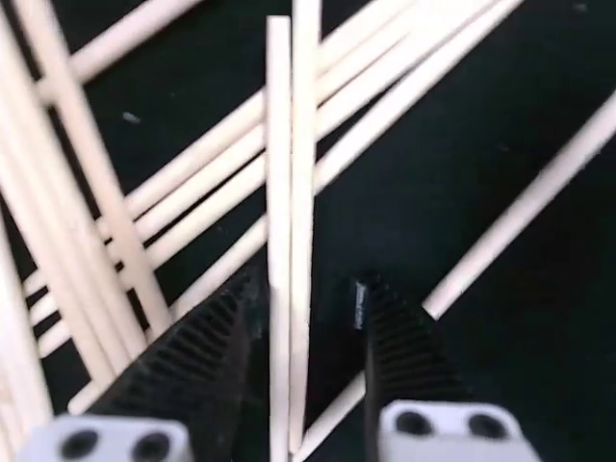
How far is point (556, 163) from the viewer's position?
12.0 cm

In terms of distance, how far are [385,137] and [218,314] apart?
63mm

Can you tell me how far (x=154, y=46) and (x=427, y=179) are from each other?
0.258 feet

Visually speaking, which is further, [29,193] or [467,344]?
[467,344]

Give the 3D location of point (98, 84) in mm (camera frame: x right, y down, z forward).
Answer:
(-51, -35, 110)

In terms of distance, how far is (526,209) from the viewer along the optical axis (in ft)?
0.410

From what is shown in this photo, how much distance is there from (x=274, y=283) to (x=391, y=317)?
37 mm

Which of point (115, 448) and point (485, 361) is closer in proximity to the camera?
point (115, 448)

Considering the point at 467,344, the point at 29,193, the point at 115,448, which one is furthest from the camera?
the point at 467,344

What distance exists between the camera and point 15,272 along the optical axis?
0.125m

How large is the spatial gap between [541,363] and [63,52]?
0.164 m

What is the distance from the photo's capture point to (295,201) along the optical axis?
0.120 m

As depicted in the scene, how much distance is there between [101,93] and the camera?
0.363 feet

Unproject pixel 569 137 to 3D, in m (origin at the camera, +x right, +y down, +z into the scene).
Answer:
(0.072, -0.023, 0.118)

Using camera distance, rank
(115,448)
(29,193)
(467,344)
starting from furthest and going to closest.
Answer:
1. (467,344)
2. (29,193)
3. (115,448)

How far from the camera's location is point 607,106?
11.5 cm

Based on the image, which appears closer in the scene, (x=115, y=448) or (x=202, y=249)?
(x=115, y=448)

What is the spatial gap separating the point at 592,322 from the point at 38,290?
16.8 cm

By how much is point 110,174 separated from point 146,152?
1.1 centimetres

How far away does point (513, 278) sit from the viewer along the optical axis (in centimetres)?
13.3

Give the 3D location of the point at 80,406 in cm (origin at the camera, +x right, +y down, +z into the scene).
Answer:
(-7.3, 6.0, 14.3)

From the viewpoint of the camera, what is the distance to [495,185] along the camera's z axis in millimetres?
122

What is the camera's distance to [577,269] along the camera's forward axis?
0.131 m
